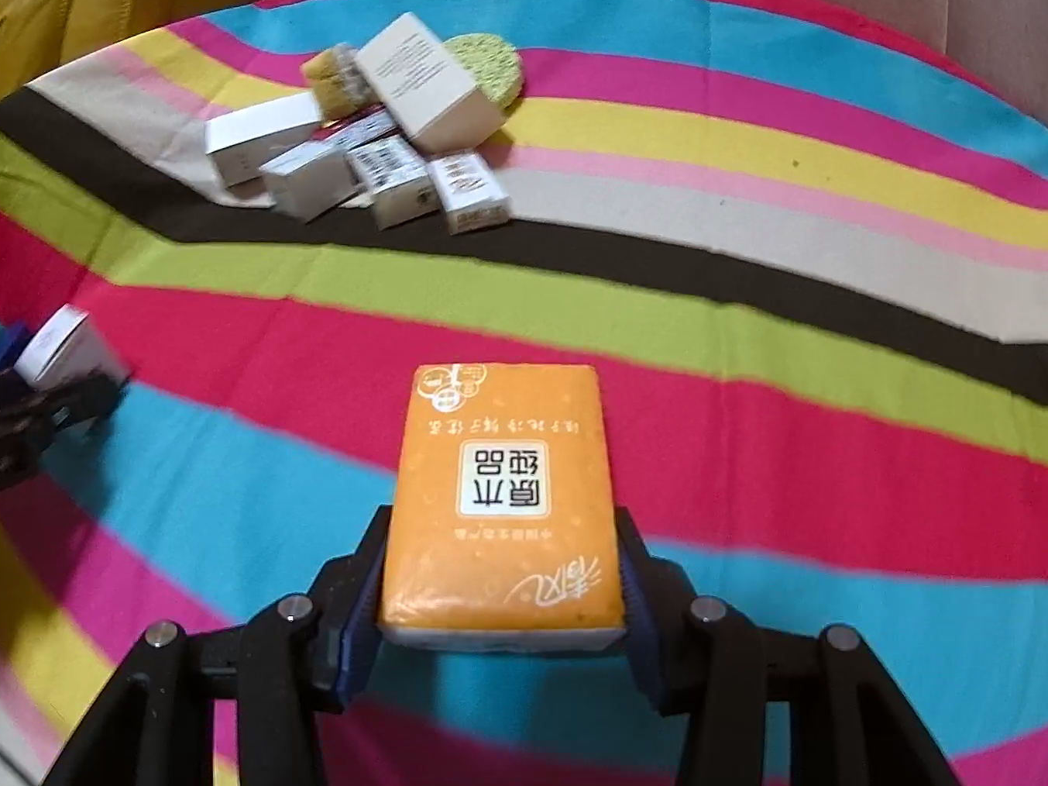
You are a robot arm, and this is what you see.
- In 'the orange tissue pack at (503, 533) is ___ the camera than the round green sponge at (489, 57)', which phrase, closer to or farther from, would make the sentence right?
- closer to
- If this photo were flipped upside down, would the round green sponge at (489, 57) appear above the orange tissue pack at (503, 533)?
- no
